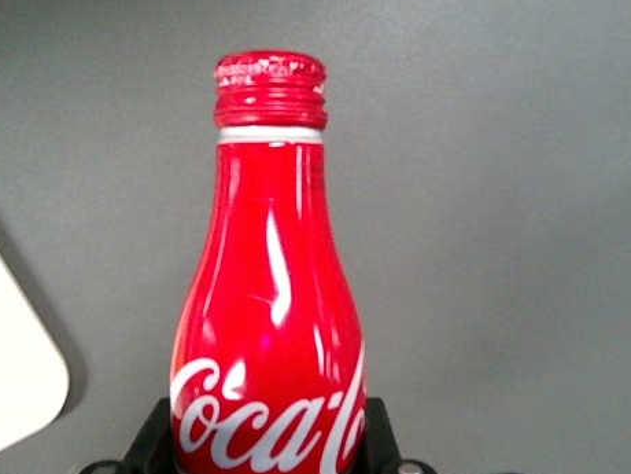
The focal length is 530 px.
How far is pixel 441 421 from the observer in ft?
1.194

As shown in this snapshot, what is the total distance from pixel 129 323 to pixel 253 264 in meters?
0.253

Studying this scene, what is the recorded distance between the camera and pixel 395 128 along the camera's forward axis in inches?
13.47

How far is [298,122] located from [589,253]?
303mm

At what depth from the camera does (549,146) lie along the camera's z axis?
0.350 metres

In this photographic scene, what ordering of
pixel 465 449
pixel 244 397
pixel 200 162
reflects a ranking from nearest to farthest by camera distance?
1. pixel 244 397
2. pixel 200 162
3. pixel 465 449

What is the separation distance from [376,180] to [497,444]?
7.94 inches

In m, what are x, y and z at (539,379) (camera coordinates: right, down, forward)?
(0.154, 0.098, 0.366)

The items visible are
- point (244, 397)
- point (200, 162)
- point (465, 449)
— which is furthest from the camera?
point (465, 449)

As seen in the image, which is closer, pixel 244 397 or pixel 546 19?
pixel 244 397

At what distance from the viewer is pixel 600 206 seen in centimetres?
35.6

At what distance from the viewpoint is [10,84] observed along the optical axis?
1.063 feet

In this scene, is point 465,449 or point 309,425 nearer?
point 309,425

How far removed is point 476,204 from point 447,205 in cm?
1.9

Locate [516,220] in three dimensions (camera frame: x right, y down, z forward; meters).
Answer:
(0.133, -0.011, 0.353)

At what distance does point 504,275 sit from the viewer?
1.170 feet

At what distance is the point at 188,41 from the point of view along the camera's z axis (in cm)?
32.9

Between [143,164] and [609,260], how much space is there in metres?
0.315

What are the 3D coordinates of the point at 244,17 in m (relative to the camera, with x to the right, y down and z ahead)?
(-0.044, -0.137, 0.329)

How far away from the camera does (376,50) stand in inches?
13.24

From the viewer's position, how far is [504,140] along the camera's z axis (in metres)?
0.347

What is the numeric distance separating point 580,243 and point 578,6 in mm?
153

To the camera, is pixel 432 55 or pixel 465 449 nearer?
pixel 432 55
